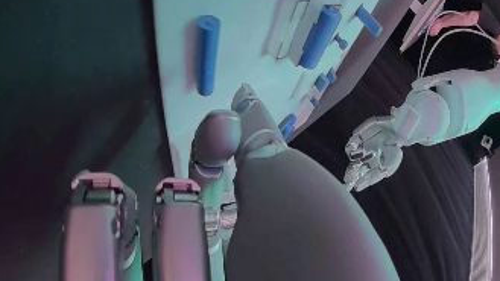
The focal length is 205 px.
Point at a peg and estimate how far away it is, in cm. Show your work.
Location: (207, 55)
Edges: (207, 16), (207, 95)
Size in the image = 95 − 16 = 79 px
Actual size ≈ 4.6 cm
Distance = focal length × actual size ÷ size in the image = 205 × 4.6 ÷ 79 = 11.9 cm
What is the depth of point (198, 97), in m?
0.169
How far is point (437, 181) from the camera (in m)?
1.380
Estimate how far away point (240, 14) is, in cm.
13.4
